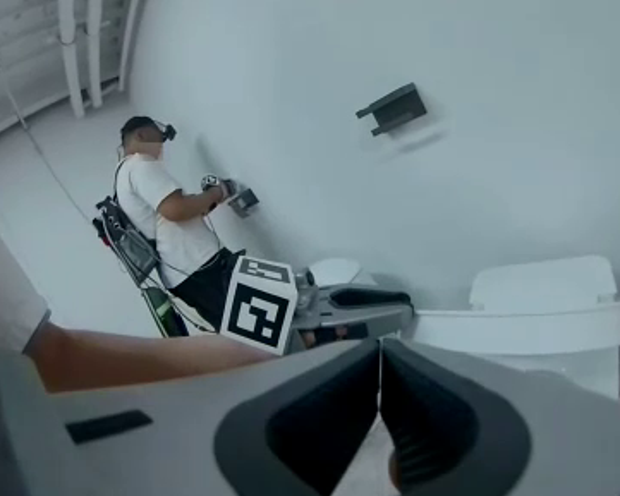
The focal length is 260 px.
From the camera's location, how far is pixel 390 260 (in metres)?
1.115

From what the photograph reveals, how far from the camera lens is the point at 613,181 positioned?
0.358 meters

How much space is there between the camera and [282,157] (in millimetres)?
1148

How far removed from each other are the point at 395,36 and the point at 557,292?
82.0 centimetres

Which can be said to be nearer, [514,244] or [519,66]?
[519,66]

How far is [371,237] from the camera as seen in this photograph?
110.3cm

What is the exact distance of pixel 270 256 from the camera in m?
1.869

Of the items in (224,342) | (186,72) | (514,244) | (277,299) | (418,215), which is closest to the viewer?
(277,299)

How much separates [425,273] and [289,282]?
0.927 metres

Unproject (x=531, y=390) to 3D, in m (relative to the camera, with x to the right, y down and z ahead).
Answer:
(0.062, 0.046, 0.055)

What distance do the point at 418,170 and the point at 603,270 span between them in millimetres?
622

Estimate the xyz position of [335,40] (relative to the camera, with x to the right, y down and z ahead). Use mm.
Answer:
(45, -636, 655)

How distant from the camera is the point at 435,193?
0.766 meters

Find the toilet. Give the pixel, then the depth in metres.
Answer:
(548, 328), 0.428 metres

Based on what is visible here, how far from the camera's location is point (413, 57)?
547 mm

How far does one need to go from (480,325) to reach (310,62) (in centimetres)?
97.9

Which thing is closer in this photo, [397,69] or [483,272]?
[397,69]

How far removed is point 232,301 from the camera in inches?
9.83
